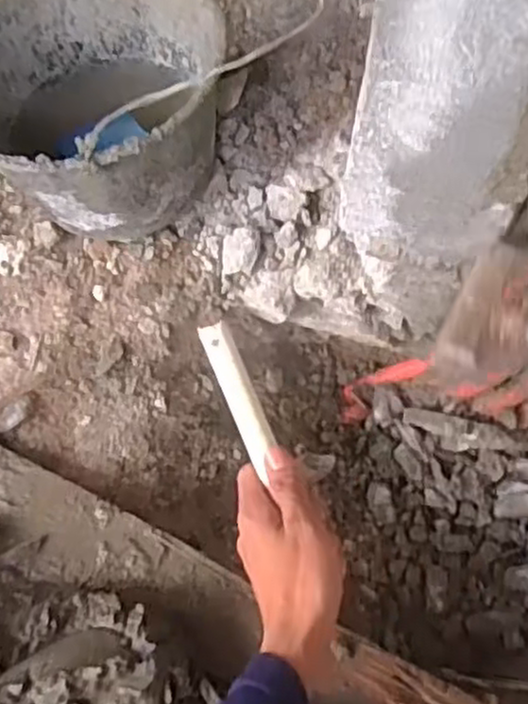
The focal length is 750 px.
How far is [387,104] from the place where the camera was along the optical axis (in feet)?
1.381

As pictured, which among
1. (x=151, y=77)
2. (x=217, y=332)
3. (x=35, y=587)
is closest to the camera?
(x=217, y=332)

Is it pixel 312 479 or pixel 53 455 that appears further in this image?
pixel 312 479

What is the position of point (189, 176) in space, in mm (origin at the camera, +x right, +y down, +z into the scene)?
(-70, -164, 684)

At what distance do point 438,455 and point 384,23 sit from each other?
559mm

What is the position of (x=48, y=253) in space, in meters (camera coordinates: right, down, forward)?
(-0.219, -0.101, 0.752)

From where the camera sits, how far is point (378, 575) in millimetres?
768

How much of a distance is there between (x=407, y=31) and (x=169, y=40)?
41.2cm

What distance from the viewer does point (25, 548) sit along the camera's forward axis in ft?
2.134

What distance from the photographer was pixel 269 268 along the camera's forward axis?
2.432 ft

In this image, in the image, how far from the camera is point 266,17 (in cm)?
82.2

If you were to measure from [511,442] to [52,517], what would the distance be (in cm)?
47.6

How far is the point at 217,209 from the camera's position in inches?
29.89

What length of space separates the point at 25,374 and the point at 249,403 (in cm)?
28.5

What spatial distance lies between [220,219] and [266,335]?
0.144 meters

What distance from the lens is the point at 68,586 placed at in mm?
640

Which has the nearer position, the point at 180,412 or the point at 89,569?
the point at 89,569

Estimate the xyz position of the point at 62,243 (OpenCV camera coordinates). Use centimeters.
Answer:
(-20.6, -11.2, 75.4)

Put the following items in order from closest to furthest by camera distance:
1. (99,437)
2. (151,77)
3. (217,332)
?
(217,332), (99,437), (151,77)

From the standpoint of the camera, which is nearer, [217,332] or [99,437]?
[217,332]

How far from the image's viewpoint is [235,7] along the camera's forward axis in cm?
82.6

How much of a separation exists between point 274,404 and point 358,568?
181 mm

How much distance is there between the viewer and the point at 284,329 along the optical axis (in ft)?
2.776
